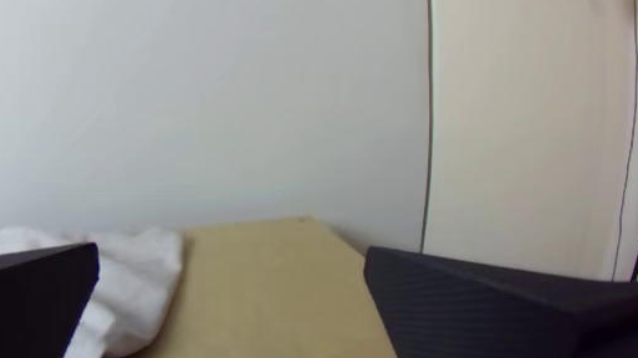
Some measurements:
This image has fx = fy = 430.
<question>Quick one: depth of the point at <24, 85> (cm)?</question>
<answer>The depth is 44.8 centimeters.</answer>
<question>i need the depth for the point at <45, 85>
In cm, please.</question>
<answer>46.1 centimeters from the camera.</answer>
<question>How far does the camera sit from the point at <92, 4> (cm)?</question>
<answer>Looks like 46.5 centimeters.</answer>
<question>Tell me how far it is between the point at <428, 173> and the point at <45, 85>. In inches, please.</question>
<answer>Estimated: 25.4 inches.</answer>
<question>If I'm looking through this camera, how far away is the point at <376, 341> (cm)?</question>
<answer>32.9 centimeters, roughly.</answer>
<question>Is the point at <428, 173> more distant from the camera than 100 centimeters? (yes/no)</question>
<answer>No.</answer>
